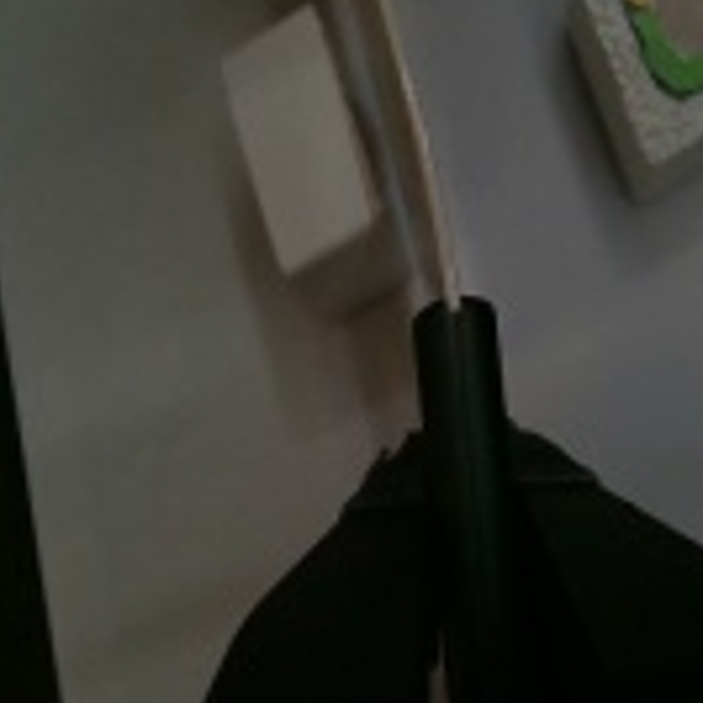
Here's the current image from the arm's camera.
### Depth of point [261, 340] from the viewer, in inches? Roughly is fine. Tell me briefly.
Point [261, 340] sits 8 inches from the camera.

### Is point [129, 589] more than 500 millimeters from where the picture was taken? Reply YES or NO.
NO

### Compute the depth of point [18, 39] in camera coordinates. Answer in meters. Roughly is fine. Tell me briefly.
Seen from the camera, point [18, 39] lies at a depth of 0.23 meters.

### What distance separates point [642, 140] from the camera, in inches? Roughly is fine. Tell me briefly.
Point [642, 140] appears at a camera distance of 6 inches.

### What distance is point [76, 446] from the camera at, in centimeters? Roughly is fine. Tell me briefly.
Seen from the camera, point [76, 446] lies at a depth of 21 centimeters.

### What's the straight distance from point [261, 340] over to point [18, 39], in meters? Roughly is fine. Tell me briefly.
Going straight from point [261, 340] to point [18, 39] covers 0.09 meters.

